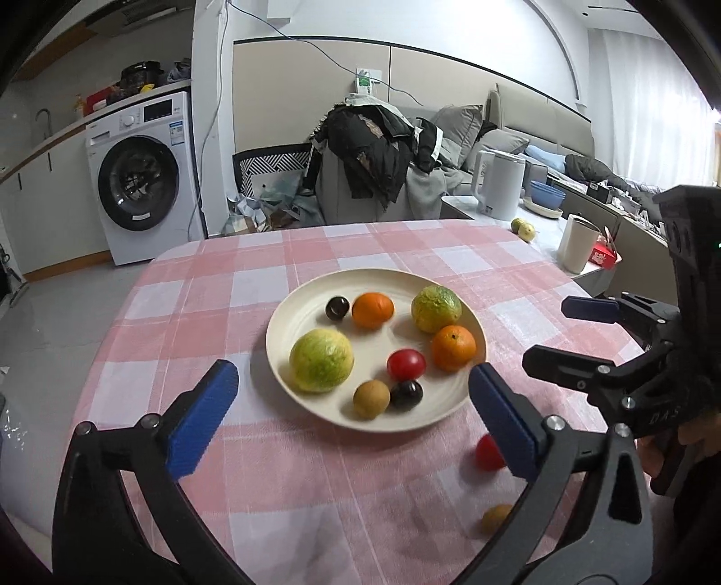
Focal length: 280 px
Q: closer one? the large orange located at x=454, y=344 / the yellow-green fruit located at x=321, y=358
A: The yellow-green fruit
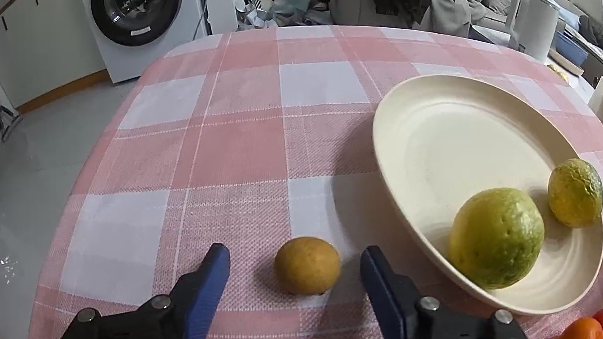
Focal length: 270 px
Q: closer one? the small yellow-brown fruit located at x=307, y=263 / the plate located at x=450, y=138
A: The small yellow-brown fruit
